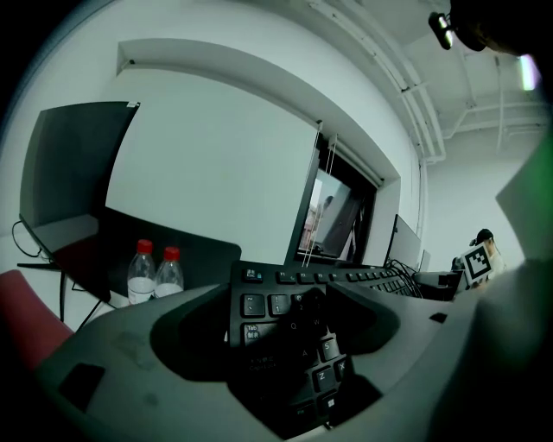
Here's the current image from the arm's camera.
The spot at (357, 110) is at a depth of 0.58 m.
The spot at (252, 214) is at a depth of 0.54 m.
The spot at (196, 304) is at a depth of 0.06 m.
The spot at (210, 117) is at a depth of 0.43 m.
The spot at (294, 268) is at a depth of 0.11 m.
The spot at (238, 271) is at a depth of 0.10 m.
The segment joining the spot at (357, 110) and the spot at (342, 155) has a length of 0.31 m.
